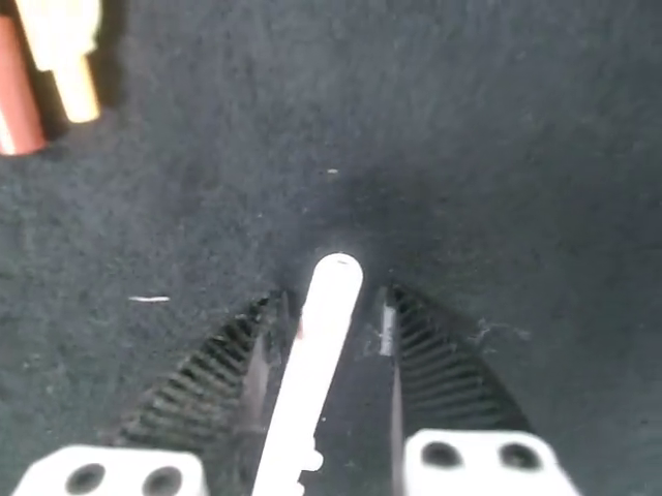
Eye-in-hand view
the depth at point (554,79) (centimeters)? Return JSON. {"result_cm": 9.5}
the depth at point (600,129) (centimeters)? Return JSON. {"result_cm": 9.9}
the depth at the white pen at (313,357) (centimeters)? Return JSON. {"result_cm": 12.9}
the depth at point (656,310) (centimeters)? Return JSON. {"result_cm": 11.9}
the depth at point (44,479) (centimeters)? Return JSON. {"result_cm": 7.2}
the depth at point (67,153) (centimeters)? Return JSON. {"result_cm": 10.4}
